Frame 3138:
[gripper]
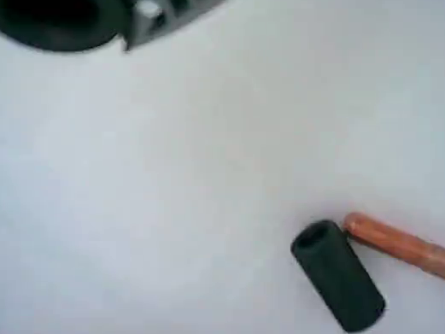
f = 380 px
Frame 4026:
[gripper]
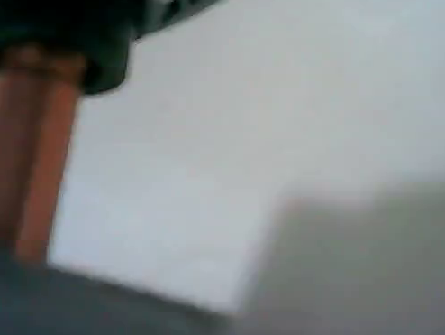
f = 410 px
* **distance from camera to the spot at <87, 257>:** 0.242 metres
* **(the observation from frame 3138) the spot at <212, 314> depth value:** 0.250 metres
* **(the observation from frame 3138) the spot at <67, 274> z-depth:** 0.255 metres
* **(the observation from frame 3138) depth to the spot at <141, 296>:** 0.252 metres
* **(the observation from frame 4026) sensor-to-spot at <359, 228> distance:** 0.217 metres
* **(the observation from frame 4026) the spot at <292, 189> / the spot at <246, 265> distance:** 0.055 metres
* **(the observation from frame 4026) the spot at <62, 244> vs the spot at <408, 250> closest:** the spot at <408, 250>
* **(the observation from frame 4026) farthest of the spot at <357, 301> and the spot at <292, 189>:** the spot at <292, 189>
